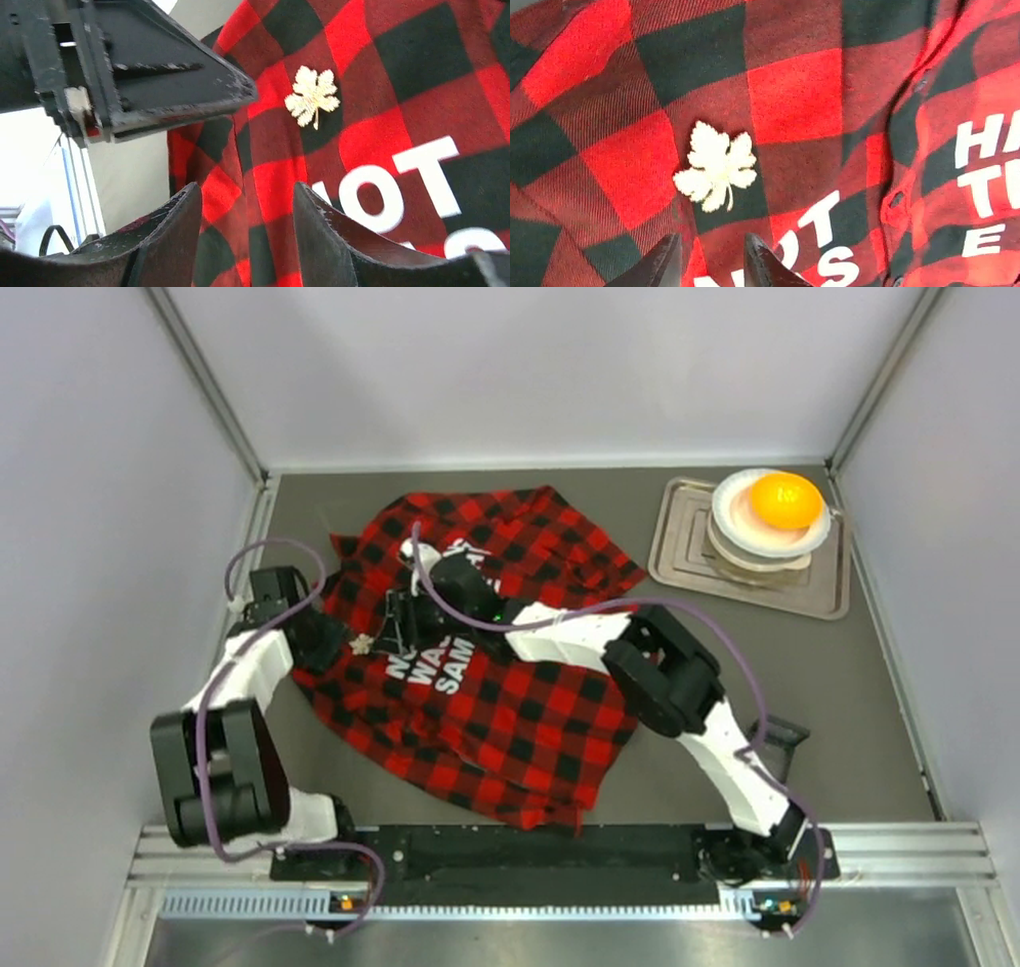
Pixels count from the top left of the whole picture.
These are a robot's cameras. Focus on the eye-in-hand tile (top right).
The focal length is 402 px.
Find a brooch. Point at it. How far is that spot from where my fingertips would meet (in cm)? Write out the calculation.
Where the fingertips would meet: pixel (710, 243), depth ≈ 14.9 cm
Brooch: pixel (716, 166), depth ≈ 18.1 cm
Ahead = object depth − fingertip depth = 18.1 − 14.9 = 3.2 cm
Right of the fingertips ≈ 0.3 cm
Down from the fingertips ≈ -3.1 cm
Total distance = √(ahead² + right² + down²) = √(3.2² + 0.3² + (-3.1)²) = 4.5 cm
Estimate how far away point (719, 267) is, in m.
0.214
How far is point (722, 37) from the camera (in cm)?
14.1
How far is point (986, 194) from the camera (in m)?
0.280
